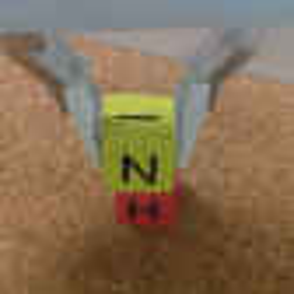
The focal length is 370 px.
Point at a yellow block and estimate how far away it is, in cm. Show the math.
Position in the image: (138, 145)
Endpoints: (103, 143), (173, 143)
Apparent span = 173 - 103 = 70 px
Physical span: about 3.2 cm
Depth = focal length * physical span / apparent span = 370 * 3.2 / 70 = 16.9 cm
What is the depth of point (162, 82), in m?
0.306
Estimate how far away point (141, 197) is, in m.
0.201
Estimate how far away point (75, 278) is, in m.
0.199
